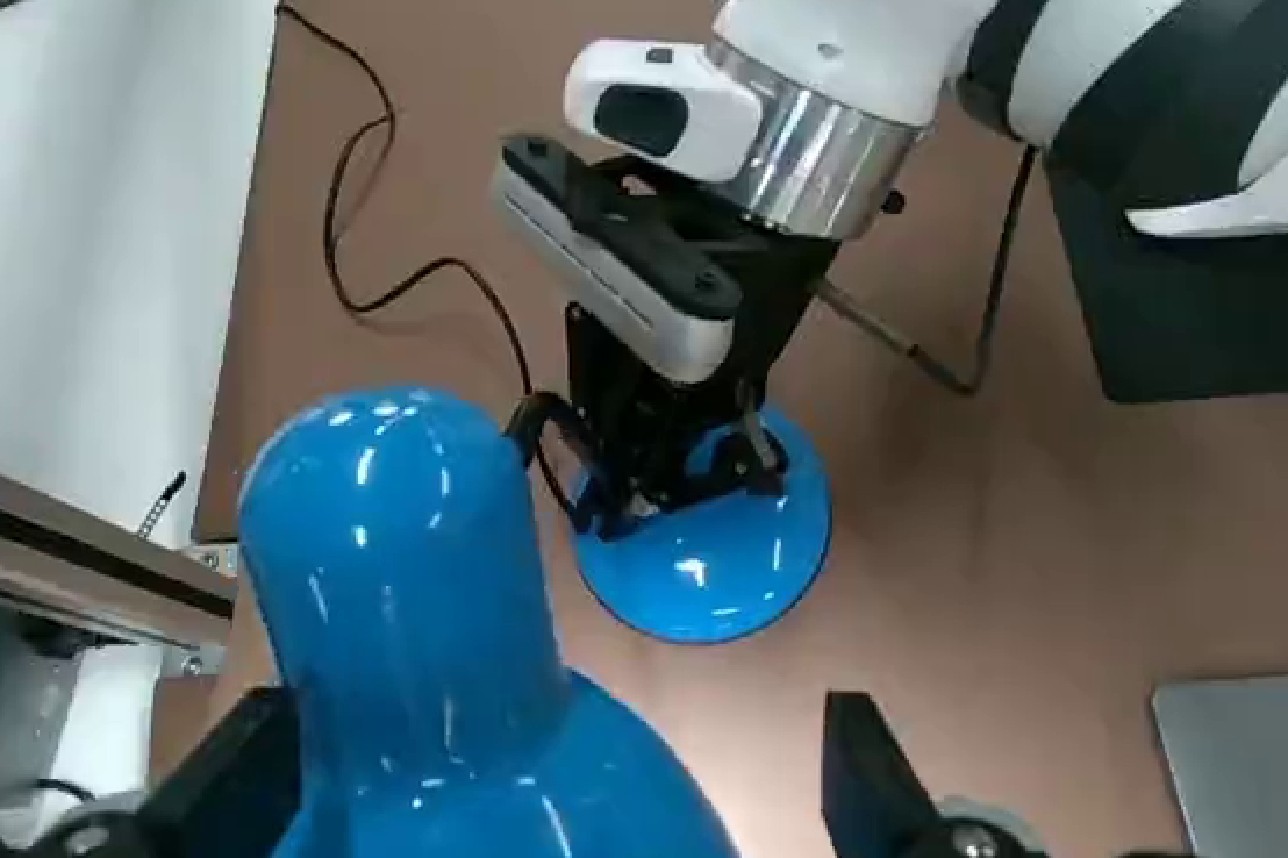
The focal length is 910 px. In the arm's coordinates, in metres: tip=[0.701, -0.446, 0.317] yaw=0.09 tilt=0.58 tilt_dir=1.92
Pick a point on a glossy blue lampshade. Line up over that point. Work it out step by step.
Glossy blue lampshade: pixel (494, 812)
Spot straight below the gripper: (579, 712)
Error right in the picture ≈ -0.012 m
Error up in the picture ≈ -0.017 m
Picture right, in the arm's axes = (cos(yaw), sin(yaw)) = (cos(0.09), sin(0.09)) = (0.996, 0.090)
Picture up, in the arm's axes = (-sin(yaw), cos(yaw)) = (-0.090, 0.996)
Move = error right * picture right + error up * picture up = -0.012 * (0.996, 0.090) + (-0.017) * (-0.090, 0.996) = (-0.010, -0.018) m
New position = tip + move = (0.701, -0.446) + (-0.010, -0.018) = (0.691, -0.464) m
Length of the move = sqrt((-0.010)^2 + (-0.018)^2) = 0.021 m
Lined up before moving (within 0.02 m)? 0.021 >= 0.02, so no
